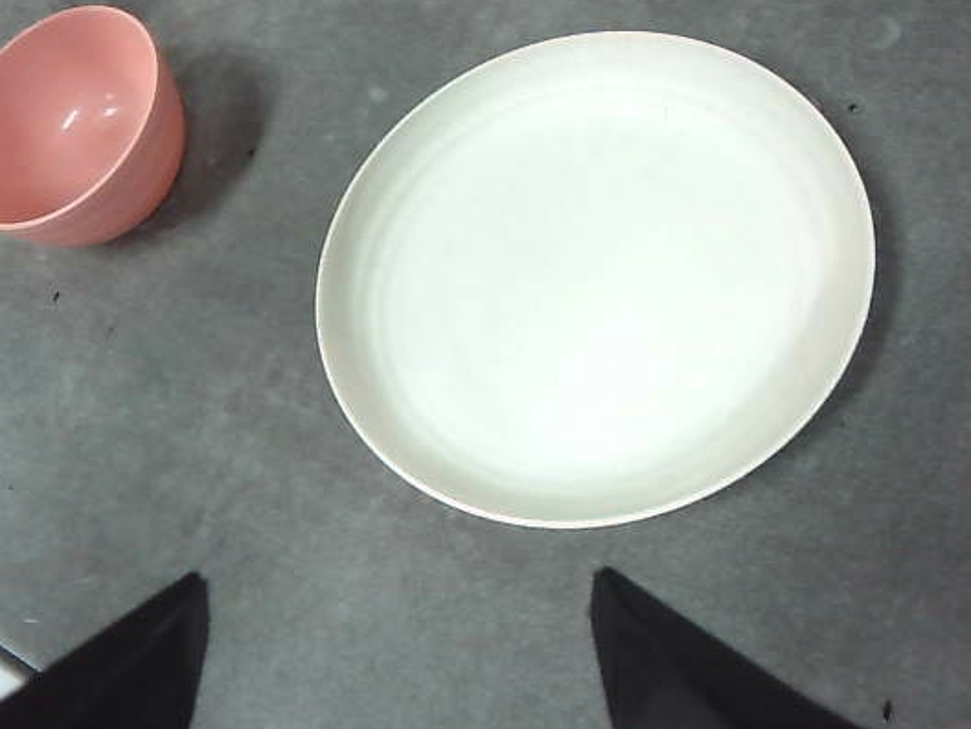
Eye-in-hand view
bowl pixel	61,122
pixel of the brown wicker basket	not in the image
